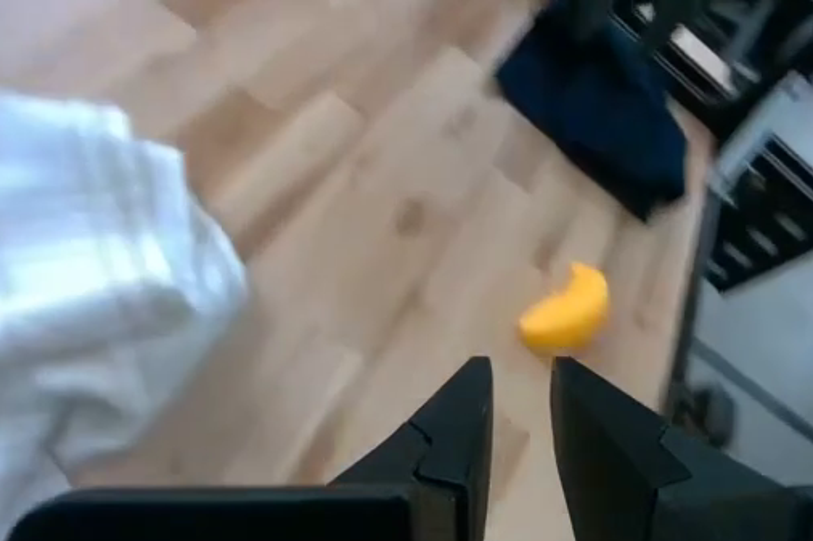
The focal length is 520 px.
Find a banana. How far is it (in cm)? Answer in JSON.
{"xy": [564, 310], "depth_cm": 38.5}
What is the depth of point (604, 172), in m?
0.510
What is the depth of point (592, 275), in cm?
42.0
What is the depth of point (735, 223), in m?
0.753
